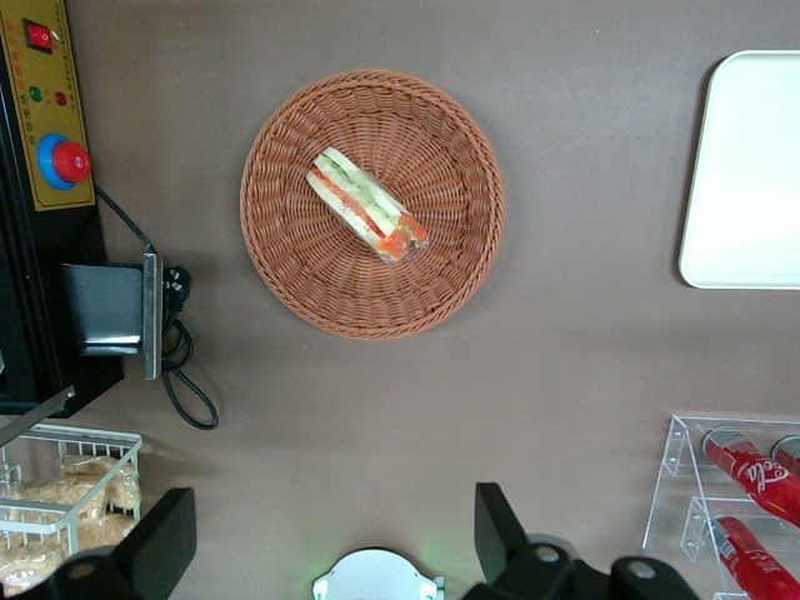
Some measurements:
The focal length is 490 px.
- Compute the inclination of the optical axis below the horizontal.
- 77°
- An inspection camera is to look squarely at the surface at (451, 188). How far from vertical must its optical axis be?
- 10°
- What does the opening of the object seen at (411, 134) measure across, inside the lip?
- 27.3 cm
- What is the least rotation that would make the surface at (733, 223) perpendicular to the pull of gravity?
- 0°
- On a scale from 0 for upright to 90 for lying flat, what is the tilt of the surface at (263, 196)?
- 47°
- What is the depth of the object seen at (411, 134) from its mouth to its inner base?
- 4.8 cm
